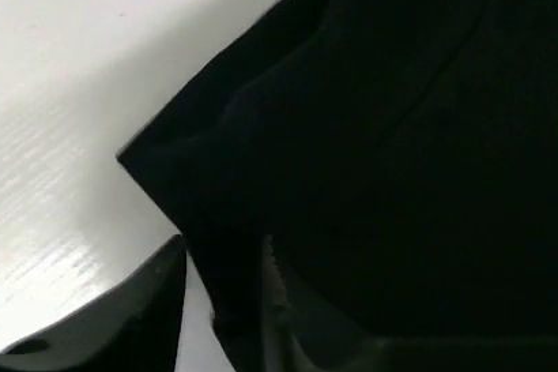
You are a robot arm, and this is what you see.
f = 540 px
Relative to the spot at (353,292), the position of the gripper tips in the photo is higher.
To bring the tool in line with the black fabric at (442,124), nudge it right.
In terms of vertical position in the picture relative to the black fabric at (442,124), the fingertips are further down.
